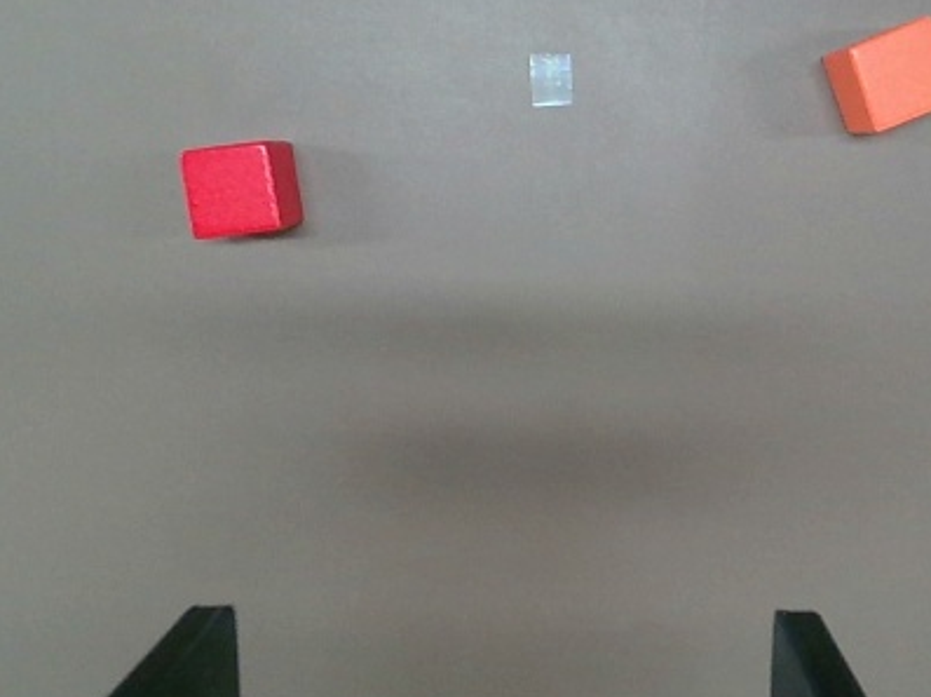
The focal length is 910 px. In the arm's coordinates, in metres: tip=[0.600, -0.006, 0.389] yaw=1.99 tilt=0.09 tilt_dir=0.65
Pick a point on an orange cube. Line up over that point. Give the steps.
Orange cube: pixel (889, 78)
Where the gripper would land: (535, 277)
Error right in the picture ≈ 0.198 m
Error up in the picture ≈ 0.112 m
Picture right, in the arm's axes = (cos(yaw), sin(yaw)) = (cos(1.99), sin(1.99)) = (-0.407, 0.913)
Picture up, in the arm's axes = (-sin(yaw), cos(yaw)) = (-0.913, -0.407)
Move = error right * picture right + error up * picture up = 0.198 * (-0.407, 0.913) + 0.112 * (-0.913, -0.407) = (-0.183, 0.135) m
Goal = tip + move = (0.600, -0.006) + (-0.183, 0.135) = (0.417, 0.129) m
Distance to move = sqrt((-0.183)^2 + 0.135^2) = 0.227 m
Already lined up (within 0.02 m)? 0.227 >= 0.02, so no
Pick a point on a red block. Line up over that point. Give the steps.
Red block: pixel (242, 193)
Where the gripper would land: (535, 277)
Error right in the picture ≈ -0.157 m
Error up in the picture ≈ 0.058 m
Picture right, in the arm's axes = (cos(yaw), sin(yaw)) = (cos(1.99), sin(1.99)) = (-0.407, 0.913)
Picture up, in the arm's axes = (-sin(yaw), cos(yaw)) = (-0.913, -0.407)
Move = error right * picture right + error up * picture up = -0.157 * (-0.407, 0.913) + 0.058 * (-0.913, -0.407) = (0.011, -0.167) m
Goal = tip + move = (0.600, -0.006) + (0.011, -0.167) = (0.611, -0.173) m
Distance to move = sqrt(0.011^2 + (-0.167)^2) = 0.167 m
Already lined up (within 0.02 m)? 0.167 >= 0.02, so no
